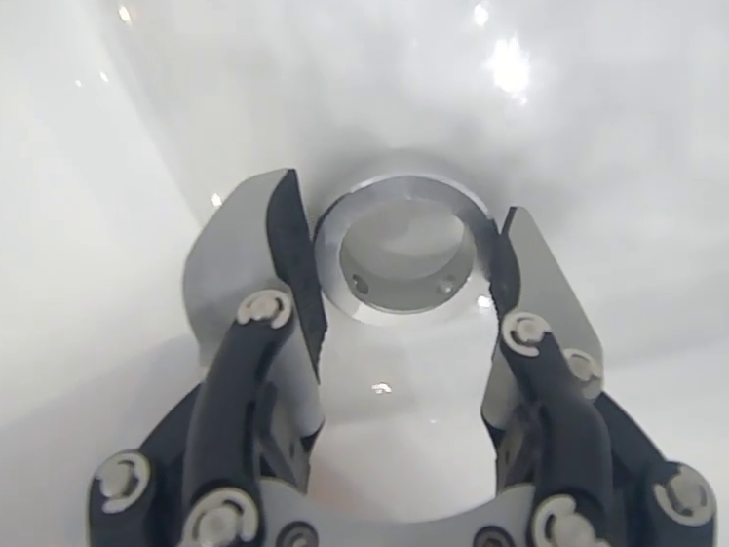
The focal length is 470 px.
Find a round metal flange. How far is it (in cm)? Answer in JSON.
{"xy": [373, 296], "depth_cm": 13.8}
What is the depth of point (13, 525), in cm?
19.9
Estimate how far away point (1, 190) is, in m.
0.125
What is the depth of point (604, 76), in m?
0.118
